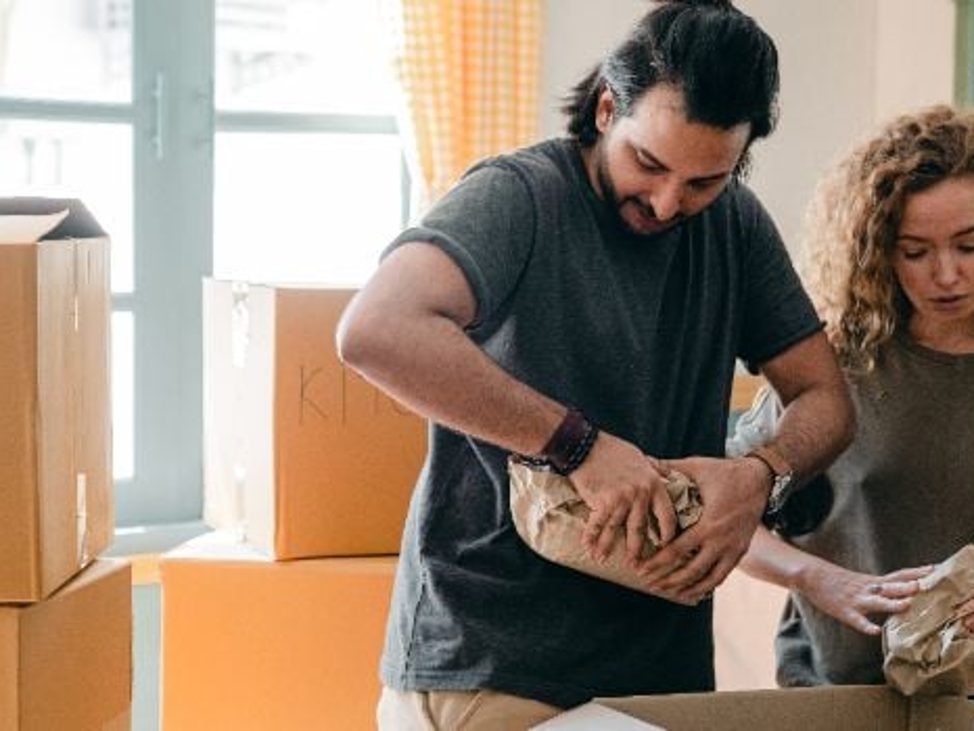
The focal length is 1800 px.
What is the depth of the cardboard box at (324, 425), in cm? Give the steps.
Endpoints: (306, 284), (306, 559)
Actual span ≈ 35.8 cm
Apparent span = 559 − 284 = 275 px
Depth = focal length × actual span ÷ apparent span = 1800 × 35.8 ÷ 275 = 234.3 cm
